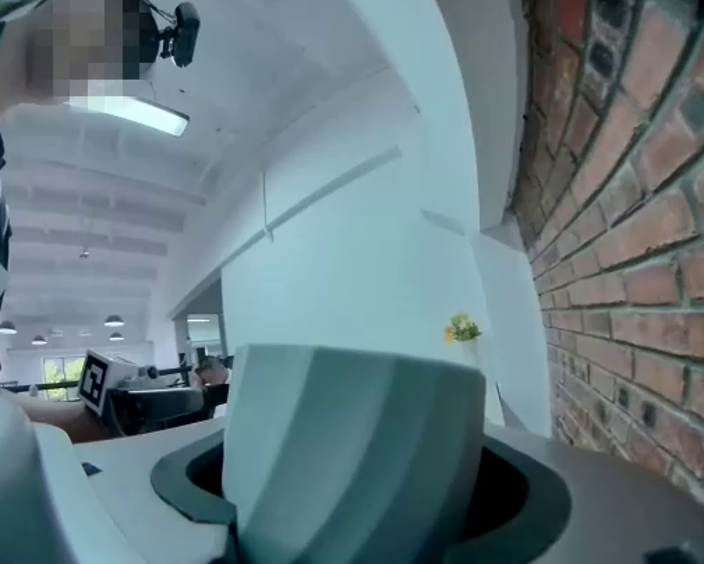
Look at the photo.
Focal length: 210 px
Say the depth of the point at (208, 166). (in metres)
~1.95 metres
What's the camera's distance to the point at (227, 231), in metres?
~2.13 metres
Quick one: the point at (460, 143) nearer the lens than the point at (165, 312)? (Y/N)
Y
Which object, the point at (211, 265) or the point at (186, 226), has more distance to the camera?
the point at (186, 226)
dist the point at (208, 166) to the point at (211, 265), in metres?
~1.13 metres
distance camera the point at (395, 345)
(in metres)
~1.07 metres
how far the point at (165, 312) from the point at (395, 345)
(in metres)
~4.96 metres
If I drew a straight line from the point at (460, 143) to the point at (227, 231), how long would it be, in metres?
~2.34 metres
